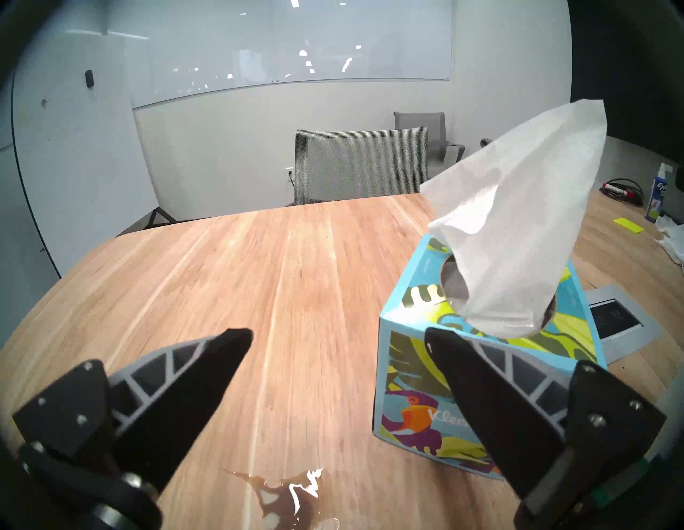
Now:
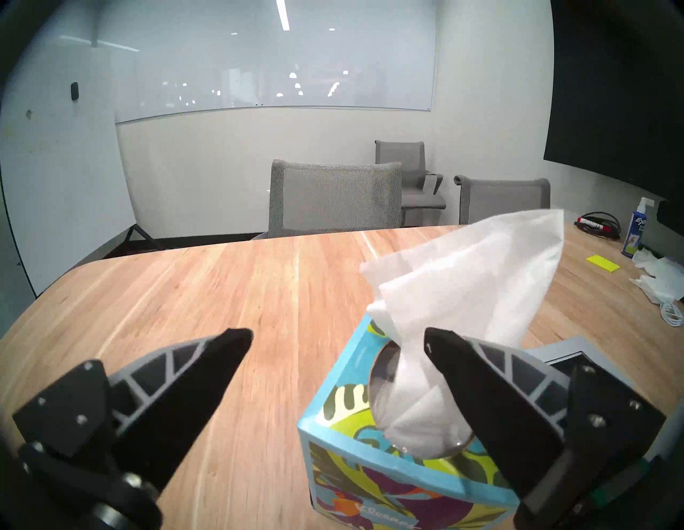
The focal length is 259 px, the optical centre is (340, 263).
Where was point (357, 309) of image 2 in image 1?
[394, 261]
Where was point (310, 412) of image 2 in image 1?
[389, 306]
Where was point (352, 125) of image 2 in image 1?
[370, 97]
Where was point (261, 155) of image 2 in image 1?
[277, 133]
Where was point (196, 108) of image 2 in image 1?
[211, 89]
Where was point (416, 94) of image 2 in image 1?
[435, 64]
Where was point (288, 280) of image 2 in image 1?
[323, 239]
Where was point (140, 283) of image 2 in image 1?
[178, 248]
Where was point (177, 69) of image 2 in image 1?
[190, 51]
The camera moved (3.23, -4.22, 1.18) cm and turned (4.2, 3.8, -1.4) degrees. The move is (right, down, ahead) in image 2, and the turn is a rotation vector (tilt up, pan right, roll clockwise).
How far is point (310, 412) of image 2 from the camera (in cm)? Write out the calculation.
Same point in image 1: (389, 306)
Lens distortion: small
With the camera's turn undone = (389, 306) rotated by (-4.2, -3.8, 1.4) degrees = (371, 326)
Shift in y = 326 - 412 = -86 px
Pixels from centre = 326 - 263 = 63 px
Depth = (focal length * move down - pixels from centre * move ahead) / shift = (259 * (-4.22) - 63 * 1.18) / (-86) = (-1092.98 - 74.34) / (-86) = -1167.32 / (-86) = 13.6 cm
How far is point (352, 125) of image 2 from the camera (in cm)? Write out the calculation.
Same point in image 1: (370, 97)
Lens distortion: too large to triangulate
Depth by eye: about 210.3 cm
